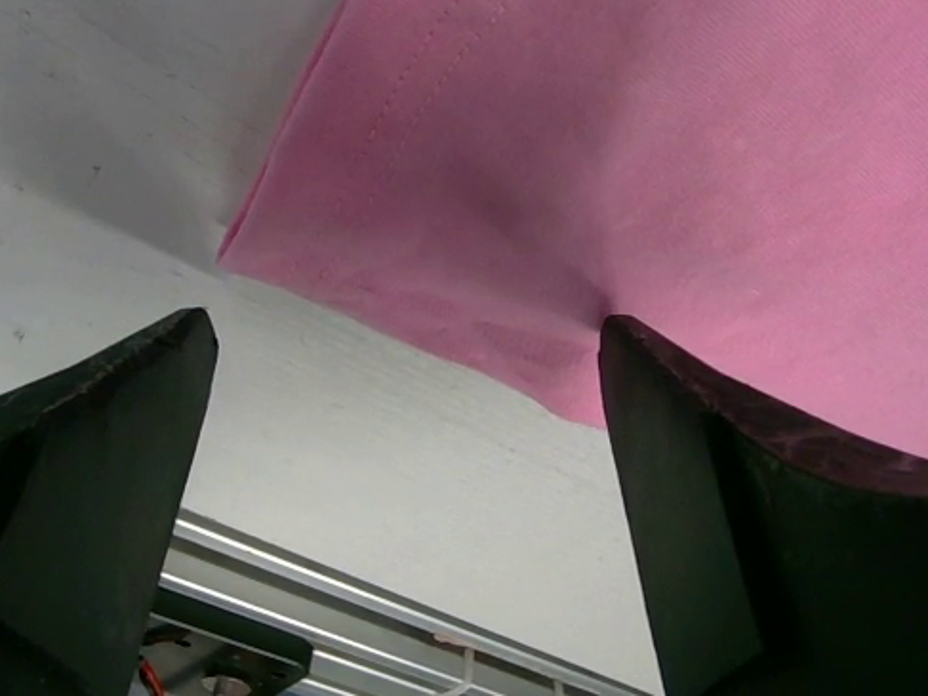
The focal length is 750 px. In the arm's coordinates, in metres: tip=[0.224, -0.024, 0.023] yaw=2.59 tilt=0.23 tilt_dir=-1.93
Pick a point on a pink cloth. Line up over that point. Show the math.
Pink cloth: at (686, 58)
Going straight down, the gripper lands at: (407, 289)
Offset right in the picture ≈ 0.048 m
Offset up in the picture ≈ 0.054 m
Picture right, in the arm's axes = (cos(yaw), sin(yaw)) = (cos(2.59), sin(2.59)) = (-0.852, 0.524)
Picture up, in the arm's axes = (-sin(yaw), cos(yaw)) = (-0.524, -0.852)
Move = offset right × picture right + offset up × picture up = 0.048 × (-0.852, 0.524) + 0.054 × (-0.524, -0.852) = (-0.069, -0.021) m
Target = tip + move = (0.224, -0.024) + (-0.069, -0.021) = (0.155, -0.045) m
Length of the move = √((-0.069)² + (-0.021)²) = 0.072 m
Lined up before the move (within 0.02 m)? 0.072 ≥ 0.02, so no
